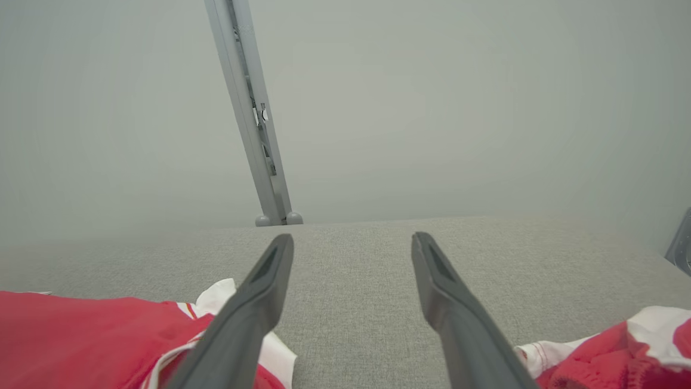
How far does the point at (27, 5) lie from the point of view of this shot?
55.8cm.
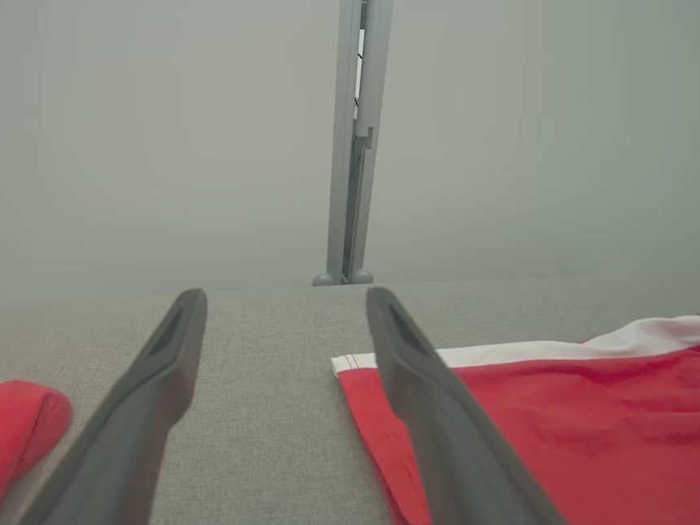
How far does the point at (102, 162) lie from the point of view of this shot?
58.1cm.
